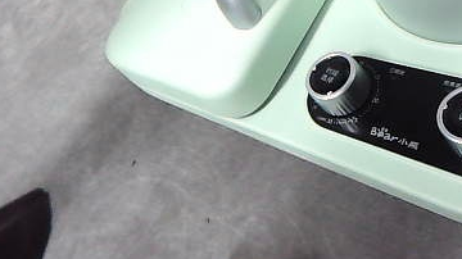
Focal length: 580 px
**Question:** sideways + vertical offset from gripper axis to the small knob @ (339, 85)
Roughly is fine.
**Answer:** Move 4 centimetres to the right and 5 centimetres down.

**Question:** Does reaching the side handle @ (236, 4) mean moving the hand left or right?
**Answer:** Left.

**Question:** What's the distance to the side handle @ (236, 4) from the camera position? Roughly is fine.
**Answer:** Close to 36 centimetres.

